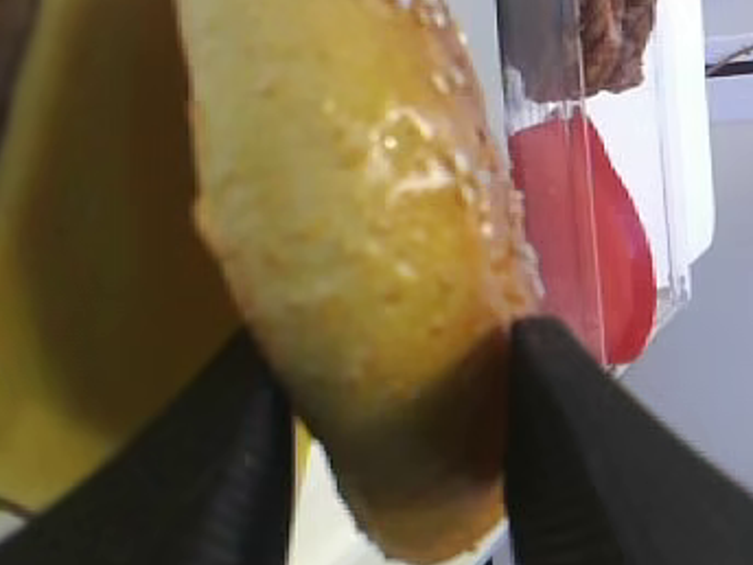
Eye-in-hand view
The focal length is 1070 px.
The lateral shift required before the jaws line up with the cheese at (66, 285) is 4 cm left.
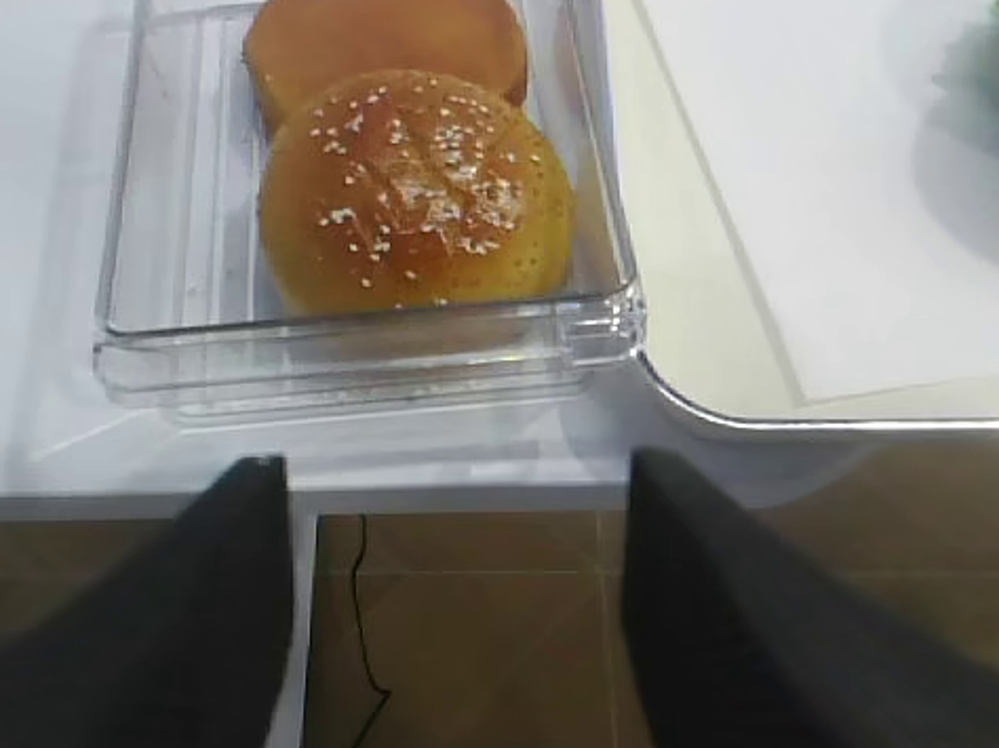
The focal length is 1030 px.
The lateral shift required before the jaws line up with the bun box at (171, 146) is 9 cm left.
